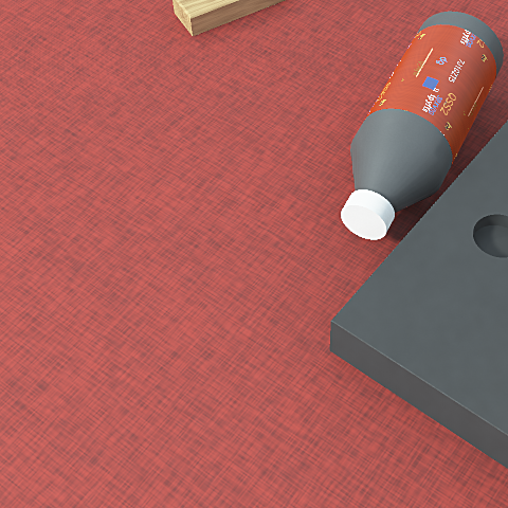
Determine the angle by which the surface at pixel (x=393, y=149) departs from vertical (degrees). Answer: 61
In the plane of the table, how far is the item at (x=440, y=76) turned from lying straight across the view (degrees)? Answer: 63
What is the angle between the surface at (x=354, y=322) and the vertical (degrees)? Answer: 90
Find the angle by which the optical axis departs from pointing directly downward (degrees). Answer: 36
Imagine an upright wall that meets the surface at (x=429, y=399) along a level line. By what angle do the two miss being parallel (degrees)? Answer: 0
